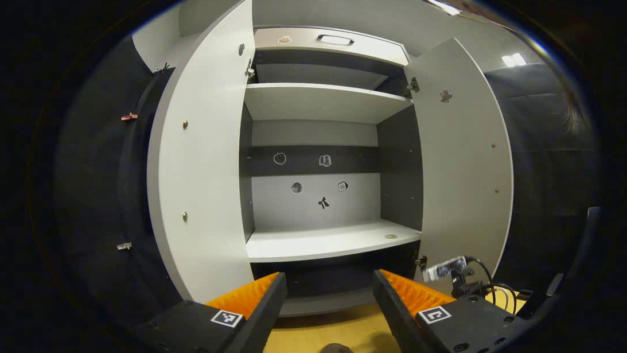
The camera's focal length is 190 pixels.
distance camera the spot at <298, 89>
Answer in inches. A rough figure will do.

17 in.

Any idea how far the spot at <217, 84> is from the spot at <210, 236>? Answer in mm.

236 mm.

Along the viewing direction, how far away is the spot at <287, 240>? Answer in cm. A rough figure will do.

48 cm.

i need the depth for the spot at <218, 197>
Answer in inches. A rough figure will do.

9 in.

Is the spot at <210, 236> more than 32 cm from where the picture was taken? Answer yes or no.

No.

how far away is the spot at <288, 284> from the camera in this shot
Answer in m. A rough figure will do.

0.49 m.

